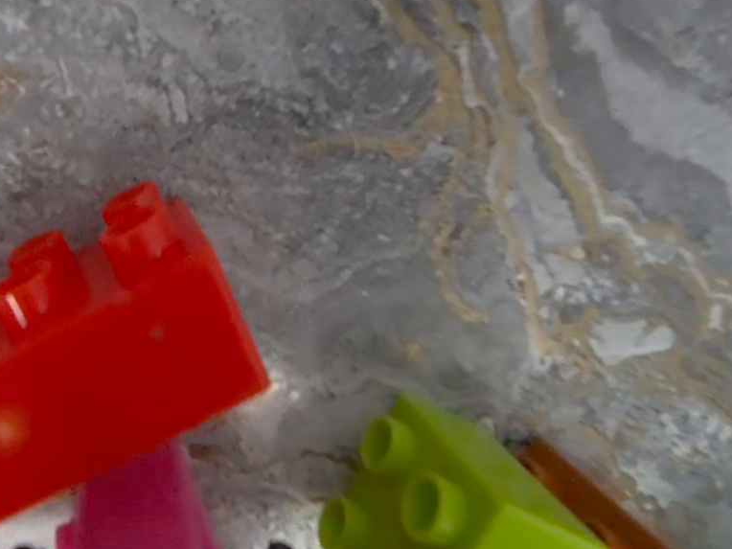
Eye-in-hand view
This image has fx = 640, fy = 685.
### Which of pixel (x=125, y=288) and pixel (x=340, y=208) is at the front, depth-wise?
Pixel (x=125, y=288)

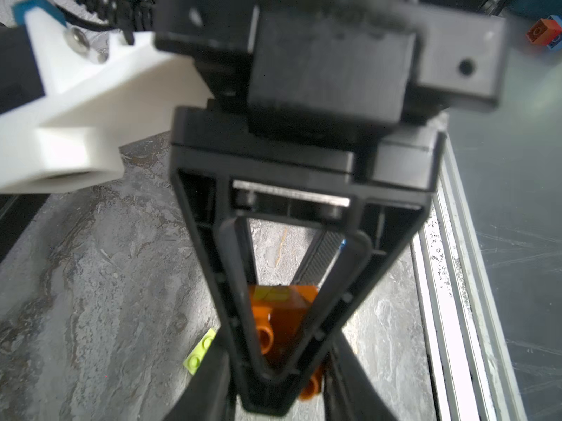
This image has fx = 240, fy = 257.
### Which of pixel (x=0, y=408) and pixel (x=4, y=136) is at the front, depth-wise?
Pixel (x=4, y=136)

